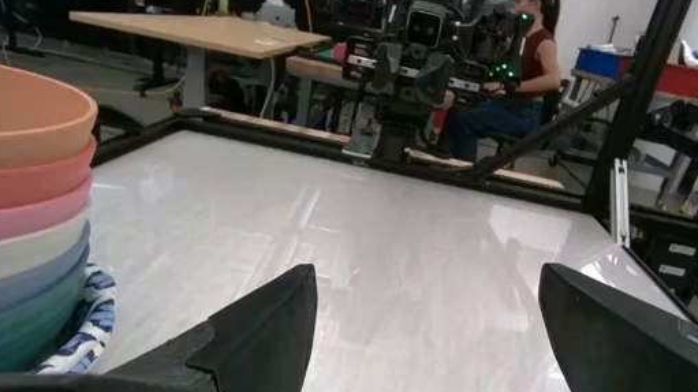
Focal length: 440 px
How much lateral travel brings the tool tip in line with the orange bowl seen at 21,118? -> left by 22.9 centimetres
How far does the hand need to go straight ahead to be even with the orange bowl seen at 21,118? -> 16.7 centimetres
